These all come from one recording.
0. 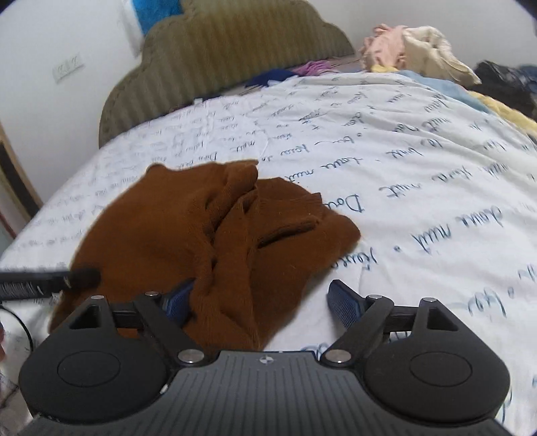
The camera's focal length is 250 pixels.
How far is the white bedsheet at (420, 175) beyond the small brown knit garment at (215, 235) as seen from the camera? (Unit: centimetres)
5.0 cm
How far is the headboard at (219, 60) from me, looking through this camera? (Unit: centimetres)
121.0 cm
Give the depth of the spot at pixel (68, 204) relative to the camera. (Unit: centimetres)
42.1 cm
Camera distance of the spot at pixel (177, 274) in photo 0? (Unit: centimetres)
14.1 cm
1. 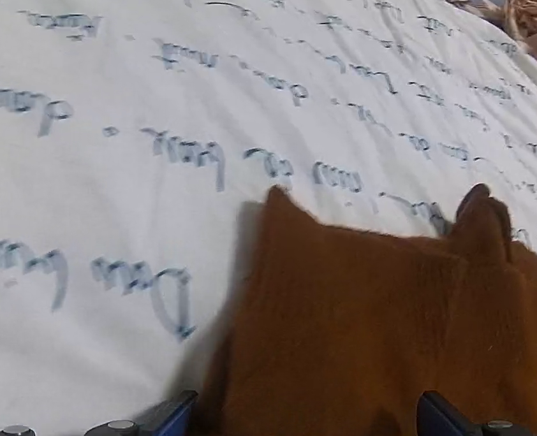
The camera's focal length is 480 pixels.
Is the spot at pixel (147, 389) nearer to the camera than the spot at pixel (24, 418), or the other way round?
The spot at pixel (24, 418)
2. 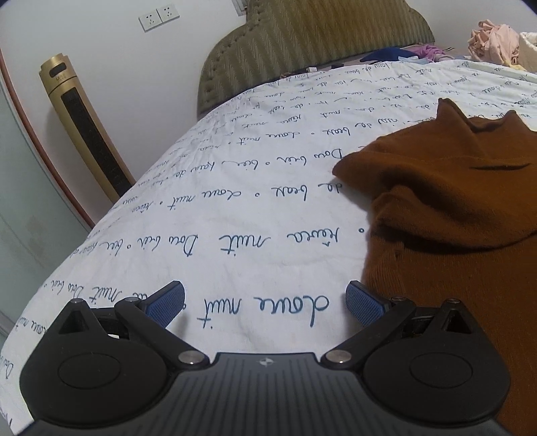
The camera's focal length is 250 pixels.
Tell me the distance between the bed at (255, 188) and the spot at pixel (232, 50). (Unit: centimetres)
101.2 cm
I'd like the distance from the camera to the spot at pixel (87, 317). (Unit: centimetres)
7.0 cm
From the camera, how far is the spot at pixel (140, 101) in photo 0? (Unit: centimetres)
106.7 cm
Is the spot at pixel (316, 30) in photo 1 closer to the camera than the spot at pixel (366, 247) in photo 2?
No
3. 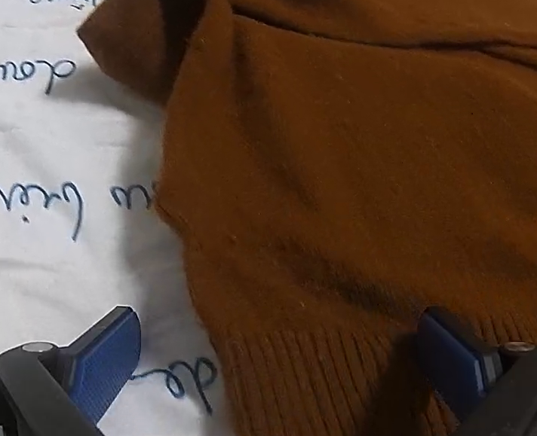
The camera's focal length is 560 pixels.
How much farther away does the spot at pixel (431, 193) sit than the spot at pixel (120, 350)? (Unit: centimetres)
6.5 cm
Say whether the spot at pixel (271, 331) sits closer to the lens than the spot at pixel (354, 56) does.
Yes
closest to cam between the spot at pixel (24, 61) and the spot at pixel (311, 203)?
The spot at pixel (311, 203)
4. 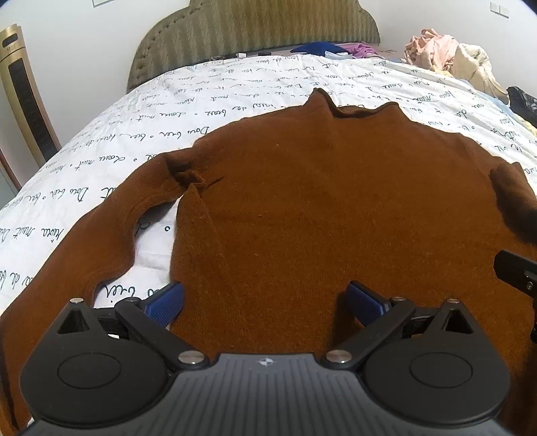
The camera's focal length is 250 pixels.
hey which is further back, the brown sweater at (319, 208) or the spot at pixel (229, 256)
The brown sweater at (319, 208)
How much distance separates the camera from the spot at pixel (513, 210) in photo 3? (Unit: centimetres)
19.7 cm
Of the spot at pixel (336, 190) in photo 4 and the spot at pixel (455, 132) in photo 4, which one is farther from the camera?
The spot at pixel (455, 132) in photo 4
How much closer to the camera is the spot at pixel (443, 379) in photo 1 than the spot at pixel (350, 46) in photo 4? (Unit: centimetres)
84.9 cm
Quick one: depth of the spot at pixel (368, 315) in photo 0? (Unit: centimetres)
7.9 cm
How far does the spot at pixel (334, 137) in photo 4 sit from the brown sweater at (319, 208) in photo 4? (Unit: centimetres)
12.9 cm
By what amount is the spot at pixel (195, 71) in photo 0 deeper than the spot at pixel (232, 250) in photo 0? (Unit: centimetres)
102.4 cm
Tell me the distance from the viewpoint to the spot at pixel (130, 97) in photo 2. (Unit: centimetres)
87.9 cm
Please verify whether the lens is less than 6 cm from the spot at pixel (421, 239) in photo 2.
No
